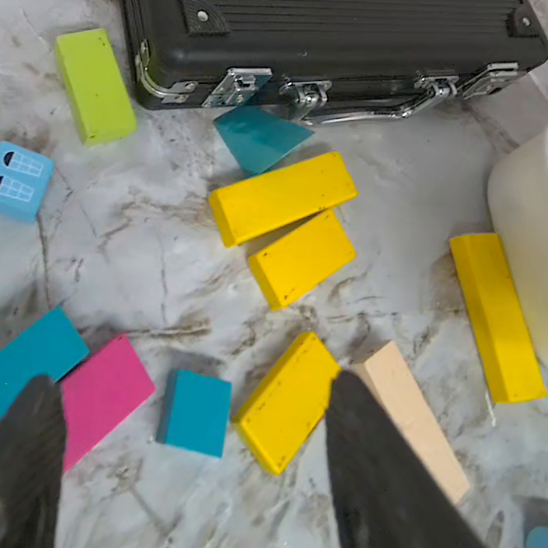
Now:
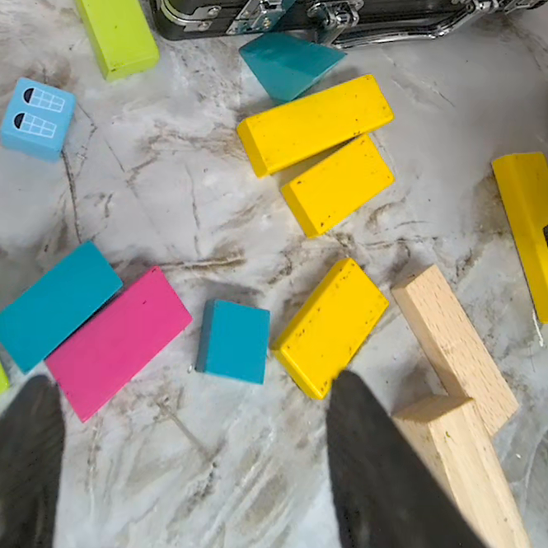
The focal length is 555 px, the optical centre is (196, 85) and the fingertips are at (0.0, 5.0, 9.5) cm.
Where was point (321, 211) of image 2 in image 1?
[286, 283]
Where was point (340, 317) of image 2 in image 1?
[300, 391]
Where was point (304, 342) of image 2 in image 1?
[264, 416]
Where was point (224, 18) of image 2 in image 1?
[200, 92]
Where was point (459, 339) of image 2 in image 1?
[414, 417]
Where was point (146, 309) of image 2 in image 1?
[110, 376]
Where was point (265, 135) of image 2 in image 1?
[235, 206]
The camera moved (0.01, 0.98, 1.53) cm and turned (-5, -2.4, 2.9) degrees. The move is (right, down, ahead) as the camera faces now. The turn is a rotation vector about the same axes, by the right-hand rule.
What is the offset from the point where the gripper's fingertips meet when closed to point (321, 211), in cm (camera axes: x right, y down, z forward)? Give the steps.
In image 1: (286, 283)
Lens distortion: small, but non-square pixels can throw off triangulation
Depth by eye: about 28.8 cm
Right of the camera: about 6.5 cm
Down from the camera: about 6.1 cm
From the fingertips = (right, down, depth) - fingertips = (6.5, 6.1, 28.8) - (0.0, 5.0, 9.5) = (6.5, 1.1, 19.3) cm
Between the fingers? no
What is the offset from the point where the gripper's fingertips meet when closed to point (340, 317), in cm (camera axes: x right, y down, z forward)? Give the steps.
In image 1: (300, 391)
Lens distortion: small, but non-square pixels can throw off triangulation
Depth by eye: about 27.0 cm
Right of the camera: about 7.0 cm
Down from the camera: about 10.5 cm
From the fingertips = (right, down, depth) - fingertips = (7.0, 10.5, 27.0) - (0.0, 5.0, 9.5) = (7.0, 5.5, 17.5) cm
Between the fingers? no
